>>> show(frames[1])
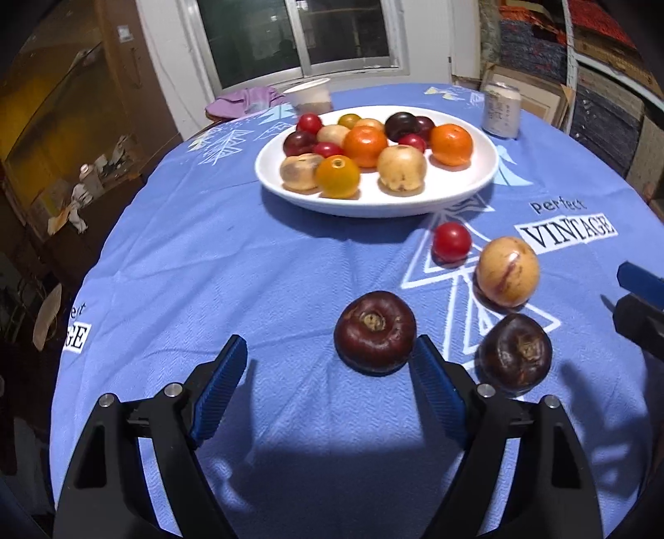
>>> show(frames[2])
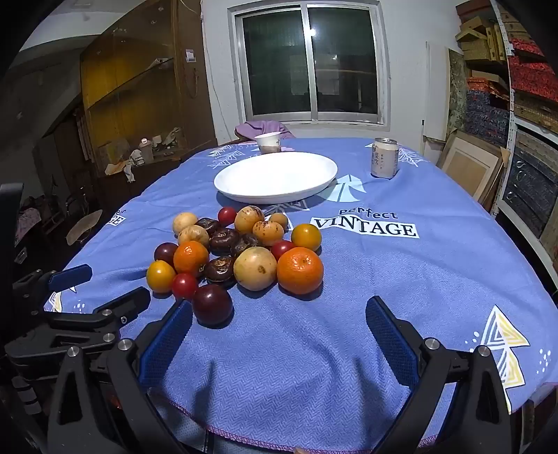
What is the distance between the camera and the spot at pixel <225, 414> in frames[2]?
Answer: About 4.6 inches from the camera.
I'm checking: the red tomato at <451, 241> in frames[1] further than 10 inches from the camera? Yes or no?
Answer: No.
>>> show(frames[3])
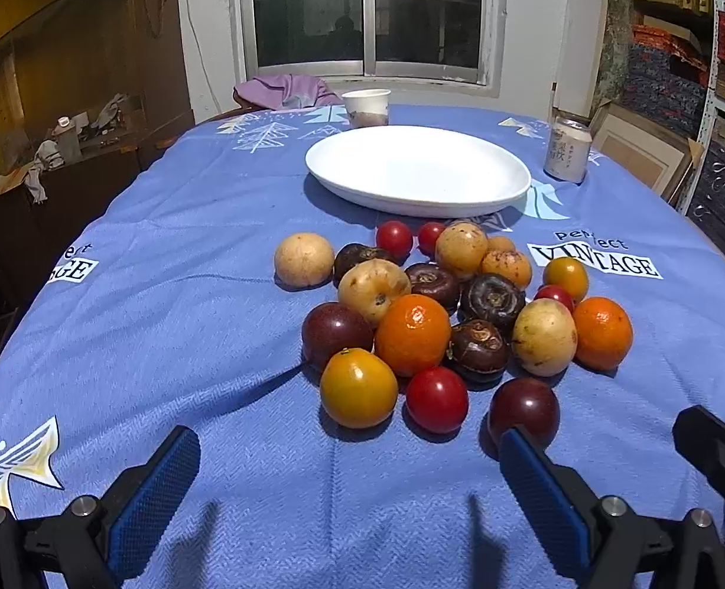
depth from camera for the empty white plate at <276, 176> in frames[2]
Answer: Depth: 18.7 inches.
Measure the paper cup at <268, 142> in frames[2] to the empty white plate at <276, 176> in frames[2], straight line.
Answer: They're about 5.2 inches apart.
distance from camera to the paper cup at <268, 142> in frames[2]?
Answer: The camera is 21.1 inches from the paper cup at <268, 142> in frames[2].
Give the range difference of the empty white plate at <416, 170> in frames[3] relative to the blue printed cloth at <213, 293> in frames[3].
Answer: by 6.9 inches
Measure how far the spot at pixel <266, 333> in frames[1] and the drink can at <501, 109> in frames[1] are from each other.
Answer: Around 16.7 inches, point to point.
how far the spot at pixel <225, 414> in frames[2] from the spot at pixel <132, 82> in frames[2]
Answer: Estimated: 77.8 inches.
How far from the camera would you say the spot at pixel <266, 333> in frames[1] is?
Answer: It's 5.9 inches away.
